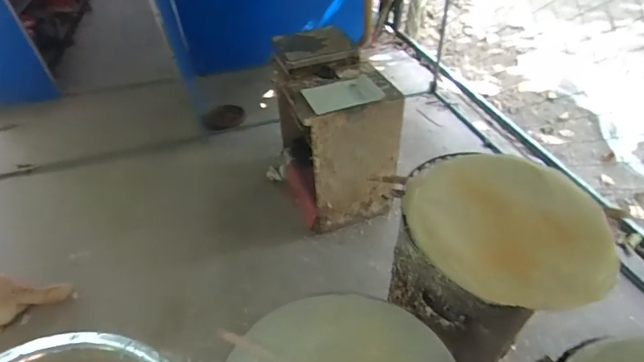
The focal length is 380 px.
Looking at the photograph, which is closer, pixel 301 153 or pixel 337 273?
pixel 337 273

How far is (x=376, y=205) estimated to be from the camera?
75.87 inches

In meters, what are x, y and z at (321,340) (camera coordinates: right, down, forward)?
(-0.002, 0.263, 0.626)

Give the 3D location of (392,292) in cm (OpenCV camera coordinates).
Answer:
(19.5, 30.8, 104.4)

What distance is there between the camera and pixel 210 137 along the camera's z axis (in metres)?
2.726

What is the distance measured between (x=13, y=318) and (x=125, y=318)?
429 mm

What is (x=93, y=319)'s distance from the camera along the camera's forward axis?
158.4 cm

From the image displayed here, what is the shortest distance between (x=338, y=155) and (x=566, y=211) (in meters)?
0.959

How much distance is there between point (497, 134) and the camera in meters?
2.668

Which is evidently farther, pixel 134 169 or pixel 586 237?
pixel 134 169

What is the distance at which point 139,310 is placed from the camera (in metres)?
1.618

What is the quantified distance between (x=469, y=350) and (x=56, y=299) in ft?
5.367

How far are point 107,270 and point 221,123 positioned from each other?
1.273 meters

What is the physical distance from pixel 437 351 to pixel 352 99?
117.2 cm

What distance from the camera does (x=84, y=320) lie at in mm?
1579

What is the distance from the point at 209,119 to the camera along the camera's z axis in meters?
2.694

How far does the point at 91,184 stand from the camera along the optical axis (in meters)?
2.302

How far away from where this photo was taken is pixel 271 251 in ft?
5.987

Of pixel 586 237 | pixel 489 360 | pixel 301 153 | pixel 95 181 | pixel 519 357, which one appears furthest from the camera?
pixel 95 181

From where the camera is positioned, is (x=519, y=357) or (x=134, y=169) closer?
(x=519, y=357)

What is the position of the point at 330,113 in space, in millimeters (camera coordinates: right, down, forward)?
(35, -267, 1495)

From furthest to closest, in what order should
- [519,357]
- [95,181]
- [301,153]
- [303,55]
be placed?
1. [95,181]
2. [301,153]
3. [303,55]
4. [519,357]

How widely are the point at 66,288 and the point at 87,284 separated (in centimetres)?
7.7
